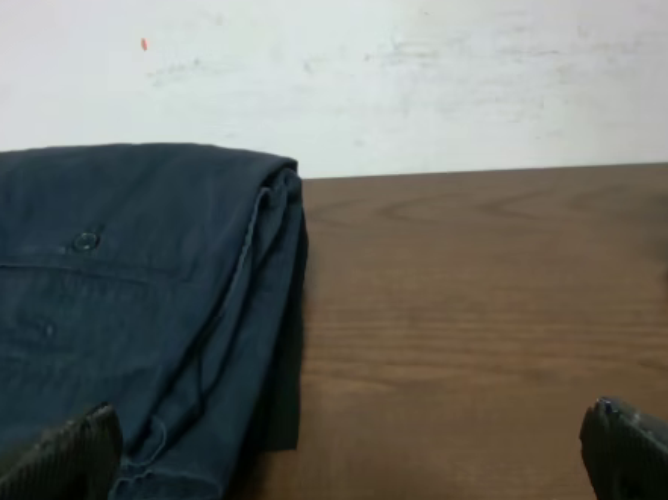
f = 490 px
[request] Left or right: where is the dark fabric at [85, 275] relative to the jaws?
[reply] left
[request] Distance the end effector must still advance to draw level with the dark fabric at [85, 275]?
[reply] about 16.3 cm
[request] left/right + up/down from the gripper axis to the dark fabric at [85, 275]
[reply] left by 14.7 cm, down by 5.8 cm
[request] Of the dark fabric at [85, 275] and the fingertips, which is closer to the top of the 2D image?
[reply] the dark fabric at [85, 275]
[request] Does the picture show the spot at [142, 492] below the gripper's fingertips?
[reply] yes
